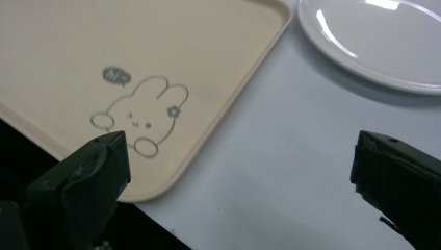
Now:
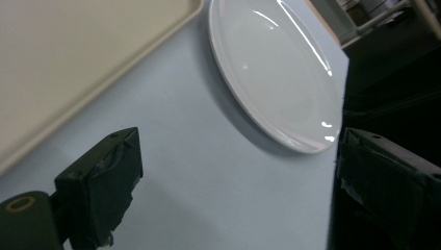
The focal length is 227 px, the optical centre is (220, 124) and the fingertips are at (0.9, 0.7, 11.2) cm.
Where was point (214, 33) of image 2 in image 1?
[309, 28]
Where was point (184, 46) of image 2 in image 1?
[288, 49]
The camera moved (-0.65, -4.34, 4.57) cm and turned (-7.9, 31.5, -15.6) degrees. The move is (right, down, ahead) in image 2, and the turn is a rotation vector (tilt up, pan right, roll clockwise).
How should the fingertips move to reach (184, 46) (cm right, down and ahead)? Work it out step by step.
In image 1: (288, 49)
Lens distortion: small
With the camera's turn undone = (288, 49) rotated by (7.9, -31.5, 15.6) degrees = (184, 20)
Disparity in y = 20 - 46 = -26 px
Pixels from centre = 20 - 124 = -104 px
Depth = (focal length · move down - pixels from centre · move ahead) / disparity = (227 · (-4.34) - (-104) · 4.57) / (-26) = (-985.18 - (-475.28)) / (-26) = -509.9 / (-26) = 19.6 cm
Right of the camera = (x - centre x) · depth / focal length = (184 - 220) · 19.6 / 227 = -3.1 cm
Down from the camera = (y - centre y) · depth / focal length = (46 - 124) · 19.6 / 227 = -6.7 cm
Offset = (right, down, depth) - fingertips = (-3.1, -6.7, 19.6) - (0.9, 0.7, 11.2) = (-4.0, -7.4, 8.4) cm
Between the fingers? no
